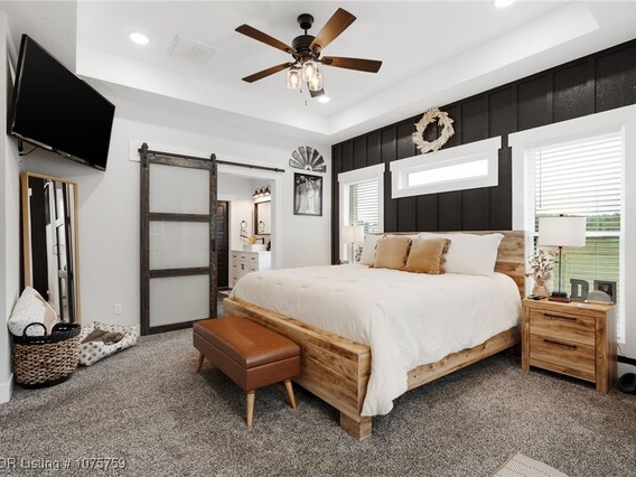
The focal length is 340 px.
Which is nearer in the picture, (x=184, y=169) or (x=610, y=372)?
(x=610, y=372)

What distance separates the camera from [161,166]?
161 inches

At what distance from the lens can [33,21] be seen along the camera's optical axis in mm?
2374

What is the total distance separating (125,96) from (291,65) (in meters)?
2.17

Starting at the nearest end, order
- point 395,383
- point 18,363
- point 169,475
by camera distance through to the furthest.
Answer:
point 169,475 → point 395,383 → point 18,363

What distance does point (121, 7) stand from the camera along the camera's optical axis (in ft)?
8.87

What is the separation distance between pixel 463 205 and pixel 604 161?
4.21ft

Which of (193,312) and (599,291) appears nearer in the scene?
(599,291)

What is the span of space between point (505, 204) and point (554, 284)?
2.96ft

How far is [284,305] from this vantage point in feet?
8.79

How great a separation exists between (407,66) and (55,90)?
3297mm

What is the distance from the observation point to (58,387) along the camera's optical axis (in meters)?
2.49

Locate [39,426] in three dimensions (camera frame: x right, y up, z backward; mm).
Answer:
(-1642, -1106, -1987)

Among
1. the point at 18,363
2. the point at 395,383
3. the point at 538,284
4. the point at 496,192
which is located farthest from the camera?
the point at 496,192

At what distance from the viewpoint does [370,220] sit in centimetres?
527

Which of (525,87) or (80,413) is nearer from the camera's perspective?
(80,413)

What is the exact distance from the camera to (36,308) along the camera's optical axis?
256 cm

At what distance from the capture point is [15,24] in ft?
7.75

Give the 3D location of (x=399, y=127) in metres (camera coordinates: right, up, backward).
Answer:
(1.10, 1.51, -4.69)

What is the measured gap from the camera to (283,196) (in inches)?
206

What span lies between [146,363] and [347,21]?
3160 millimetres

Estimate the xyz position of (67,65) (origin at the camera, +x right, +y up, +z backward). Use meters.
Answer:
(-2.25, 1.55, -3.03)

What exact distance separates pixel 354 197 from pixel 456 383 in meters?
3.48
